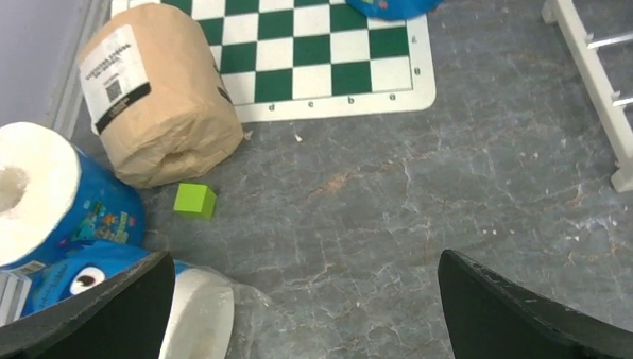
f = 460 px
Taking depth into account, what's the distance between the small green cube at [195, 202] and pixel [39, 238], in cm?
11.8 centimeters

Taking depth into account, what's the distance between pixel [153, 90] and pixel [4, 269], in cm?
15.9 centimeters

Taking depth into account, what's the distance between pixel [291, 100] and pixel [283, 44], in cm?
6.7 centimeters

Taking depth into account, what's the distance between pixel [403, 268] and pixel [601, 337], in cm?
28.5 centimeters

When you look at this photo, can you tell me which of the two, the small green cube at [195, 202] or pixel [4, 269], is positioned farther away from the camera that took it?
The small green cube at [195, 202]

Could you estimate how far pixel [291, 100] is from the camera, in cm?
43.6 centimeters

